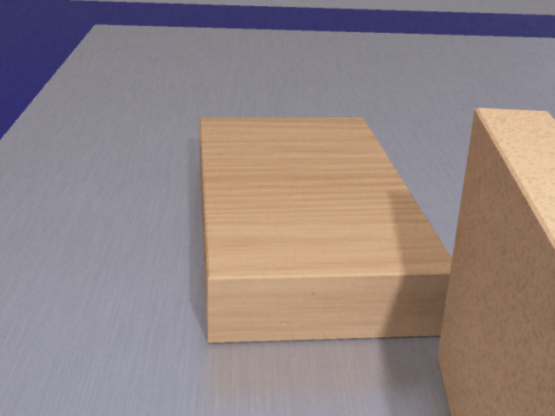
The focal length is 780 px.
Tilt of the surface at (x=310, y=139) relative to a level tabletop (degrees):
0
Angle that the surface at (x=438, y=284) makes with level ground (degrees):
90
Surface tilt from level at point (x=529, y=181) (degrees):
0
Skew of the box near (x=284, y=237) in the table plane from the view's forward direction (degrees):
7
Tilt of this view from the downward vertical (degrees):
65
